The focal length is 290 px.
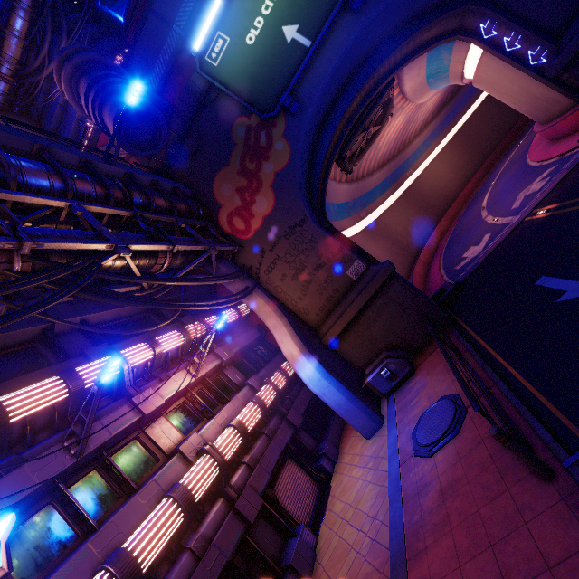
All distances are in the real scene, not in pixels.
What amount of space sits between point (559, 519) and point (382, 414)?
8.19 metres

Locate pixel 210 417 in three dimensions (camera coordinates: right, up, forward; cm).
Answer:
(-316, -511, 1156)

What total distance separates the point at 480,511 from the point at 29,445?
1047 centimetres

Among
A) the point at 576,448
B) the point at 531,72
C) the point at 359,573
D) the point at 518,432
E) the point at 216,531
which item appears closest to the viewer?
the point at 576,448

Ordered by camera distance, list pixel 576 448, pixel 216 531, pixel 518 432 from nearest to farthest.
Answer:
1. pixel 576 448
2. pixel 518 432
3. pixel 216 531

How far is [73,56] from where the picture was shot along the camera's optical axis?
14898mm

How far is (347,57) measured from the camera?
14.5 m

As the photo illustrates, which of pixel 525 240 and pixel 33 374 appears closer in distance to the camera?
pixel 33 374

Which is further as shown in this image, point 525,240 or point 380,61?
point 380,61

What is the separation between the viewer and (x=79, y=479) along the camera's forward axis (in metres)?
7.69

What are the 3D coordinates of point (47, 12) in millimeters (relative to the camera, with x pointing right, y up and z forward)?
(-22570, 25861, 27000)

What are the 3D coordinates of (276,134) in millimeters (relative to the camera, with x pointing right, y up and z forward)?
(-700, 8274, 15438)

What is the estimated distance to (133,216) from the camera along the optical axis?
11.5 meters

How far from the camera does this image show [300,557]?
28.8ft

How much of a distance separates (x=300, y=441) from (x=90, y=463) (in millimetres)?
8255

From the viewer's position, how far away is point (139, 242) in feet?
32.2

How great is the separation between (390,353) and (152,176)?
1421cm

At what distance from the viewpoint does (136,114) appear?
13.7 metres

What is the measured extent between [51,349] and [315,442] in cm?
1169

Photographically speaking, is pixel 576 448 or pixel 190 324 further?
pixel 190 324

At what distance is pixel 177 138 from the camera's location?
1673cm

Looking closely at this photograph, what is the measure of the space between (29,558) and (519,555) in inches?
370

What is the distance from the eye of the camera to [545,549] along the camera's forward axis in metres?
4.14
